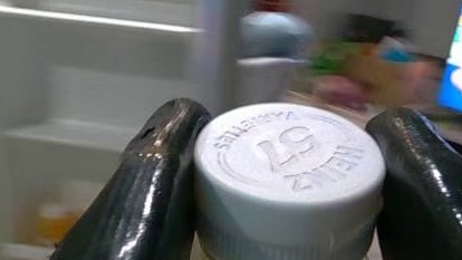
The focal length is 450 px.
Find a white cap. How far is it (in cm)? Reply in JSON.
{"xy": [291, 174], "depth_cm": 7.7}
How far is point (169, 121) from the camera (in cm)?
8.8
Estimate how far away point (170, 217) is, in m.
0.066
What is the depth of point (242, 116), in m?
0.096
